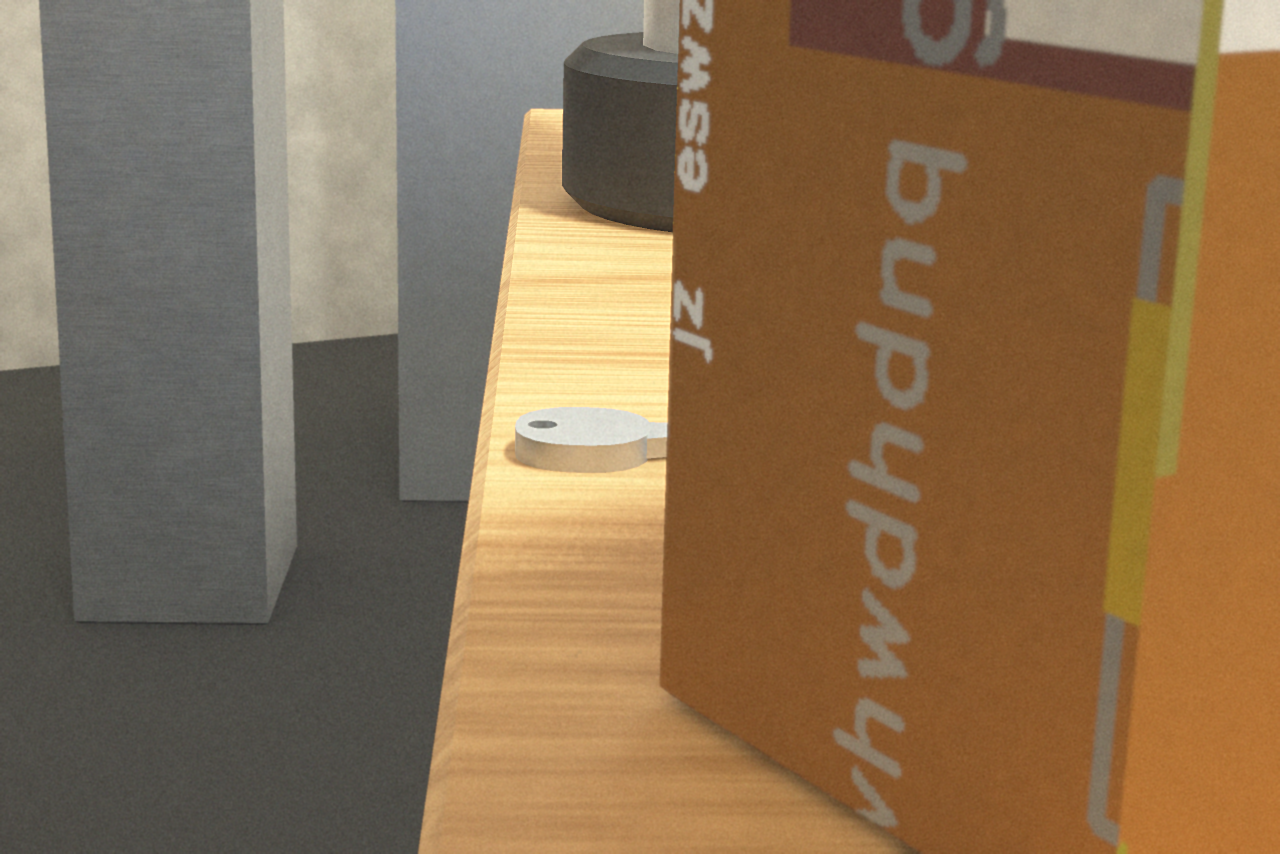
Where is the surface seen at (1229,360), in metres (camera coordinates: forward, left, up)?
(0.140, -0.041, 0.005)

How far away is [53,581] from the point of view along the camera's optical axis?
2.147 m

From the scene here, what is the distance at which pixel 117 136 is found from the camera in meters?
1.899

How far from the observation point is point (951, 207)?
0.153 metres

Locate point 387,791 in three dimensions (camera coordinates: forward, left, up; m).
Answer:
(1.702, 0.211, -0.304)

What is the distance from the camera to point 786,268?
0.171 m

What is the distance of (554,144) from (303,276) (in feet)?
8.652

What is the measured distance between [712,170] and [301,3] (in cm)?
293.9

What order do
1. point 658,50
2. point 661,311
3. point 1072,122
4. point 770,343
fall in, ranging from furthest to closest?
1. point 658,50
2. point 661,311
3. point 770,343
4. point 1072,122

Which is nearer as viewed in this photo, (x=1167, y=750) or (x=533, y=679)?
(x=1167, y=750)

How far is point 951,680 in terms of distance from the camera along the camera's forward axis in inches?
6.30

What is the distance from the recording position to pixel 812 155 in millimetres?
166

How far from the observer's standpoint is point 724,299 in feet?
0.587

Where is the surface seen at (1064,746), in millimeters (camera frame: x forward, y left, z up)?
(150, -31, -24)

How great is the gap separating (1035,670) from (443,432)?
2.262 m

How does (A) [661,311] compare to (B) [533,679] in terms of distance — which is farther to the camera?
(A) [661,311]

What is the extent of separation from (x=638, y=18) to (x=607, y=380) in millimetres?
2010

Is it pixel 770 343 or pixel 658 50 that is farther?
pixel 658 50

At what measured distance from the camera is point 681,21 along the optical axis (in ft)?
0.586

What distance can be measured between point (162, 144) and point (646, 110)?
1.564 m

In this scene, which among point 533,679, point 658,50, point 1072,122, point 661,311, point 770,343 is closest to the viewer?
point 1072,122

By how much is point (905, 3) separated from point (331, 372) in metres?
2.869

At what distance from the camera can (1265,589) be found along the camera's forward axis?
0.149 m
